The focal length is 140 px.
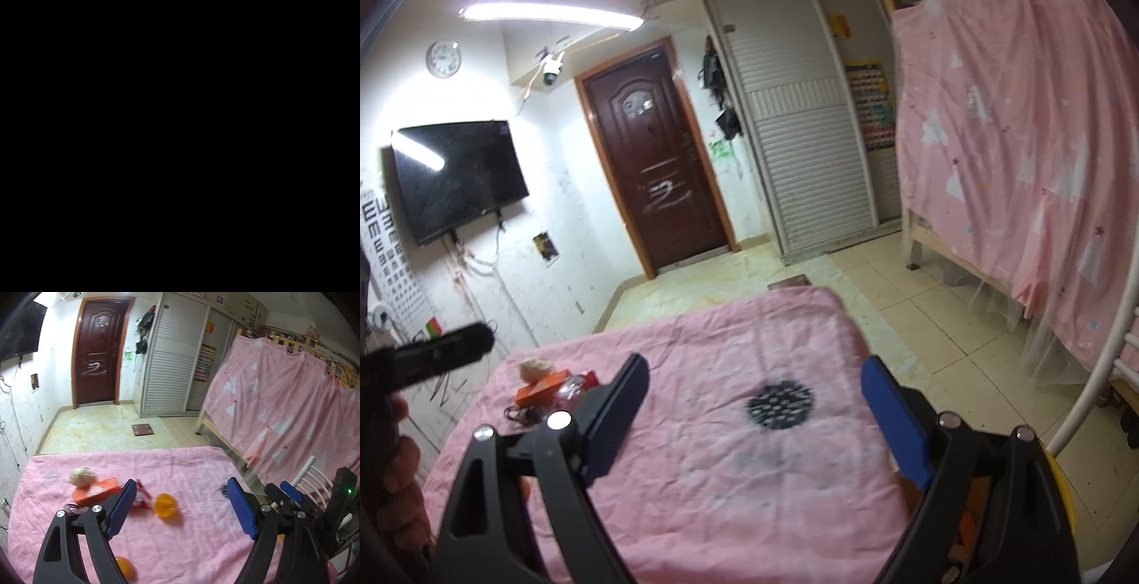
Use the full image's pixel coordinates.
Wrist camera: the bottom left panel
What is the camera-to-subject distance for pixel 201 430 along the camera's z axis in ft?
6.410

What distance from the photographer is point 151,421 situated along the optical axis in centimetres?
203.9

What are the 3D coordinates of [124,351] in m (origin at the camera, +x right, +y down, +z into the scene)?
(-0.933, -1.550, 1.754)

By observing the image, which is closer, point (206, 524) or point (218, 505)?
point (206, 524)

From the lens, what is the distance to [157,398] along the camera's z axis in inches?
78.47

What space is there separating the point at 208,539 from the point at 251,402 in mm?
1400

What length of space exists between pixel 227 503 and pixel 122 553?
0.738 feet

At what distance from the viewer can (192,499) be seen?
0.261 metres

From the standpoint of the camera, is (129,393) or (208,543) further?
(129,393)

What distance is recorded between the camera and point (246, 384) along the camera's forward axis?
1245mm

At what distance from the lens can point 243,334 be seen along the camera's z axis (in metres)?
1.195

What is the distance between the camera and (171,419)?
86.59 inches

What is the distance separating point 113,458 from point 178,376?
1.935 metres

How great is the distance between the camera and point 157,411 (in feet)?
7.040

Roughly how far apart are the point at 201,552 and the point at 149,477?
185 mm

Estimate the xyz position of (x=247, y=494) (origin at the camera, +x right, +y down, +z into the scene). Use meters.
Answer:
(0.048, 0.035, 0.087)

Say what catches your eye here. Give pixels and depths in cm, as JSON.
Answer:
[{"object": "pink-covered bench", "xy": [180, 539], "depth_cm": 19.1}]

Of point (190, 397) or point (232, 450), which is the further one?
point (190, 397)
